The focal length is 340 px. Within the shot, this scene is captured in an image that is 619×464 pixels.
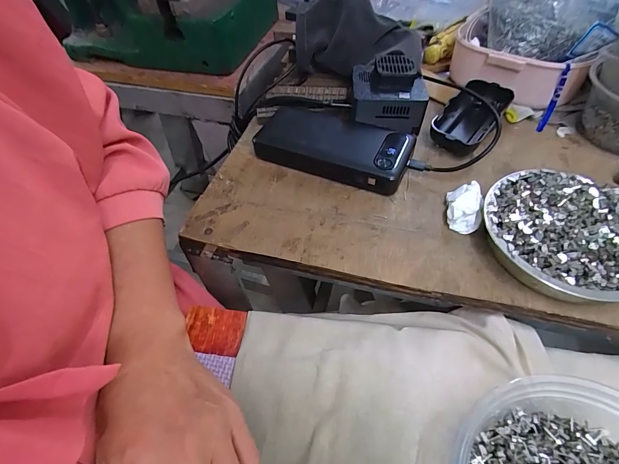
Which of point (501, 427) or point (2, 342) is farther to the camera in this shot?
point (501, 427)

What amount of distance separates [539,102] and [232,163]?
33.9cm

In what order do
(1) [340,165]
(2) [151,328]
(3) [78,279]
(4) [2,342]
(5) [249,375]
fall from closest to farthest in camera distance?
(4) [2,342]
(3) [78,279]
(2) [151,328]
(5) [249,375]
(1) [340,165]

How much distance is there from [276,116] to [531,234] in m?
0.281

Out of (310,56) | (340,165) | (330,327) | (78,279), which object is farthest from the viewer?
(310,56)

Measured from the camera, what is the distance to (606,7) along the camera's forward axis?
1.113 feet

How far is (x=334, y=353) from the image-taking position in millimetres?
261

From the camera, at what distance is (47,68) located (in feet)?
0.616

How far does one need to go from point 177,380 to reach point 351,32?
1.271 ft

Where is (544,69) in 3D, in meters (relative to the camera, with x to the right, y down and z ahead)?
(0.238, -0.165, 0.341)

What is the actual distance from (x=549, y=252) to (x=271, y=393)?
0.223 meters

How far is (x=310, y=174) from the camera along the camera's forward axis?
13.46 inches

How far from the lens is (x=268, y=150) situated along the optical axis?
0.348 m

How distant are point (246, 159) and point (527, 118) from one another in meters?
0.314

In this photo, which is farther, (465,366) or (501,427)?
(465,366)

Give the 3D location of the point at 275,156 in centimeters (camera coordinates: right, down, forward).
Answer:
(-3.6, -7.8, 34.9)

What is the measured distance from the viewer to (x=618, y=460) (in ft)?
0.628

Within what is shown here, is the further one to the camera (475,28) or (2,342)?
(475,28)

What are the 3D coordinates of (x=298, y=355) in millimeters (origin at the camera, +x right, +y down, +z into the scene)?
(-8, 95, 260)

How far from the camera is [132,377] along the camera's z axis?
196 millimetres

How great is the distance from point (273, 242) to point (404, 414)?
0.532ft

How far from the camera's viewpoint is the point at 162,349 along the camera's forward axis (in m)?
0.216

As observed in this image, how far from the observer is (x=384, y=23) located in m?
0.394
